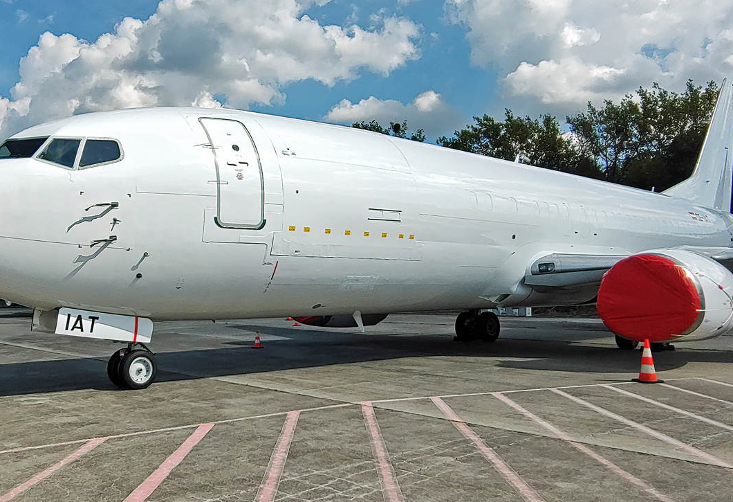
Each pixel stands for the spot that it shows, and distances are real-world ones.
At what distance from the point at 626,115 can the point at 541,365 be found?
50.6 m

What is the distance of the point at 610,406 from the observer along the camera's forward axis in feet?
23.7

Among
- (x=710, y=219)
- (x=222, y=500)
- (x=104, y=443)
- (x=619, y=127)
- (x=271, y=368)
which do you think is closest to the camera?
(x=222, y=500)

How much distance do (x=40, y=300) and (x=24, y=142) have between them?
1927mm

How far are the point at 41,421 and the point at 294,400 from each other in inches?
107

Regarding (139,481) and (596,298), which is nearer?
(139,481)

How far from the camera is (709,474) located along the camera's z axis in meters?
4.63

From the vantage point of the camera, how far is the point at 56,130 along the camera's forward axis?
26.0ft

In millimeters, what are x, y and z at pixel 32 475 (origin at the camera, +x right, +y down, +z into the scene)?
(-2511, 1687, 4981)

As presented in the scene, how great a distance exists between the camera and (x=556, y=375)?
31.9 feet

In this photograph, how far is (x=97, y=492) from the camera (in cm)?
450

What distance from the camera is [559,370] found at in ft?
34.1

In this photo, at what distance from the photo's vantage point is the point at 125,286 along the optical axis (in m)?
7.97

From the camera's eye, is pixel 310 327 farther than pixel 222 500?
Yes

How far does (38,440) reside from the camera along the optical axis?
6141mm

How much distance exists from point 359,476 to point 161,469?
5.11 ft

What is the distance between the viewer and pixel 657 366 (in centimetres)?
1065

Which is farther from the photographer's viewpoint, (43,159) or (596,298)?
(596,298)

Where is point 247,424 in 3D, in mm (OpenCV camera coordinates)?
(-1195, 1747, 6533)

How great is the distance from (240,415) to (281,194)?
3.09 metres

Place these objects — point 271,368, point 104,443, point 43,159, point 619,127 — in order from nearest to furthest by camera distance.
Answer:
point 104,443, point 43,159, point 271,368, point 619,127

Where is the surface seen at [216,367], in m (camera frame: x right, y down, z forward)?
(-2.64, 2.04, 11.40)

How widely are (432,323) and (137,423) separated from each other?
20.1 metres
